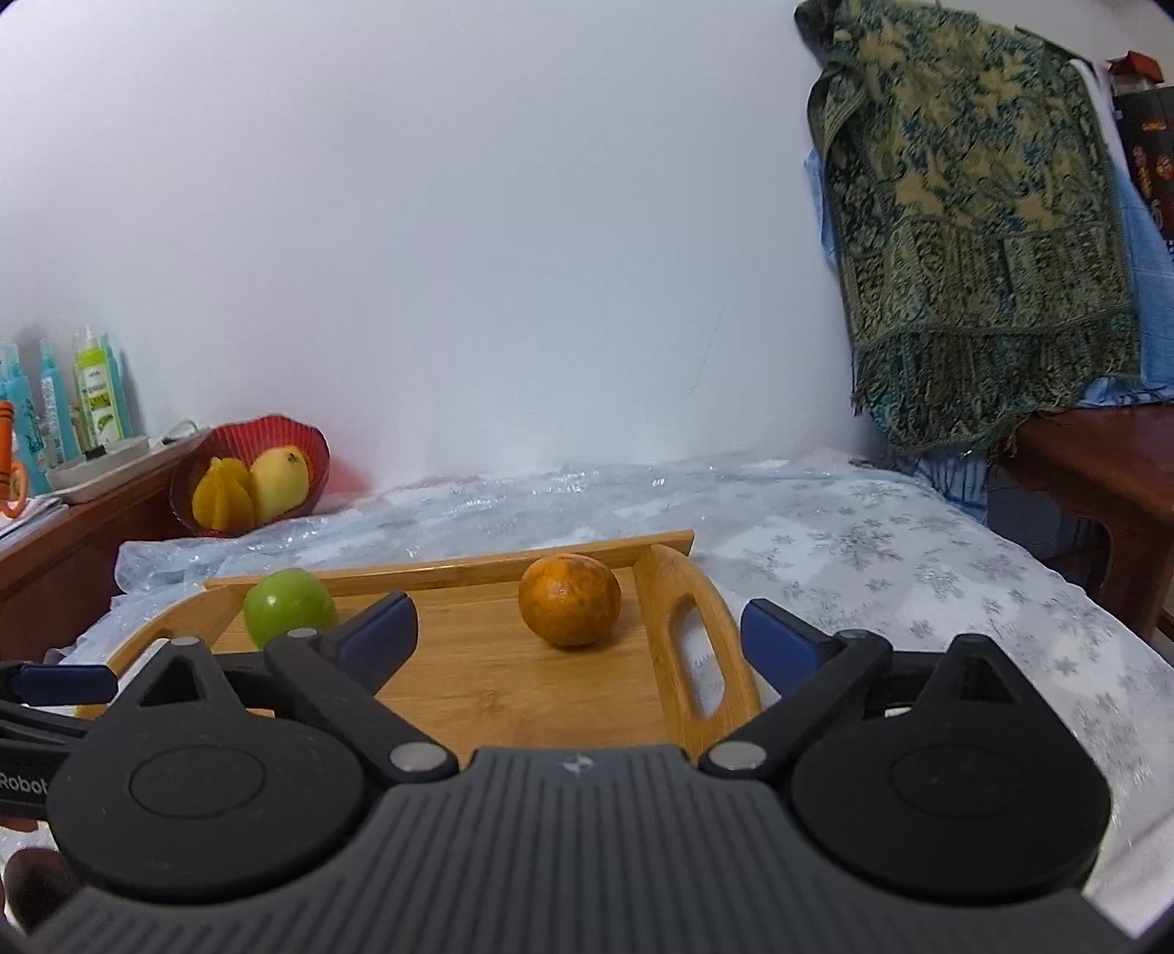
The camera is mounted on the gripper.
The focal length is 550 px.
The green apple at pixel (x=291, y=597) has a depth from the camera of eleven inches.
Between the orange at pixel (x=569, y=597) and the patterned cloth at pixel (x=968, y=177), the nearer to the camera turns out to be the orange.
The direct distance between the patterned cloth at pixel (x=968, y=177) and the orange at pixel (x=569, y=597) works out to twenty-nine inches.
